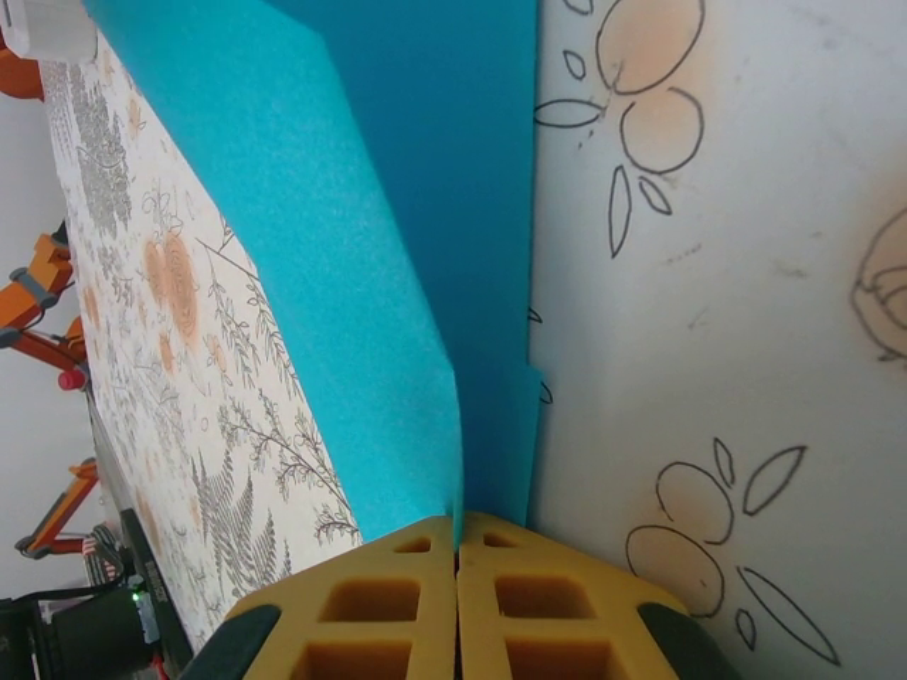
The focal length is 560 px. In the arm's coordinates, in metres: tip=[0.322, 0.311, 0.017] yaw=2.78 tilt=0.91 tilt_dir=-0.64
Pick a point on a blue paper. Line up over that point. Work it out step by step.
Blue paper: pixel (357, 131)
Going straight down, the gripper lands at: (481, 531)
Offset right in the image ≈ -0.008 m
Offset up in the image ≈ 0.066 m
Image right, in the arm's axes = (cos(yaw), sin(yaw)) = (cos(2.78), sin(2.78)) = (-0.935, 0.354)
Image up, in the arm's axes = (-sin(yaw), cos(yaw)) = (-0.354, -0.935)
Move = offset right × image right + offset up × image up = -0.008 × (-0.935, 0.354) + 0.066 × (-0.354, -0.935) = (-0.016, -0.065) m
Target = tip + move = (0.322, 0.311) + (-0.016, -0.065) = (0.306, 0.246) m
Distance to move = √((-0.016)² + (-0.065)²) = 0.067 m
Lined up already (within 0.02 m)? 0.067 ≥ 0.02, so no
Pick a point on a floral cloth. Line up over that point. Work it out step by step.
Floral cloth: pixel (237, 495)
Going straight down, the gripper lands at: (481, 531)
Offset right in the image ≈ -0.140 m
Offset up in the image ≈ -0.052 m (measured parallel to the ground, though from here the point appears above the landing spot)
Image right, in the arm's axes = (cos(yaw), sin(yaw)) = (cos(2.78), sin(2.78)) = (-0.935, 0.354)
Image up, in the arm's axes = (-sin(yaw), cos(yaw)) = (-0.354, -0.935)
Move = offset right × image right + offset up × image up = -0.140 × (-0.935, 0.354) + (-0.052) × (-0.354, -0.935) = (0.149, -0.001) m
Target = tip + move = (0.322, 0.311) + (0.149, -0.001) = (0.471, 0.310) m
Distance to move = √(0.149² + (-0.001)²) = 0.149 m
Lined up already (within 0.02 m)? 0.149 ≥ 0.02, so no
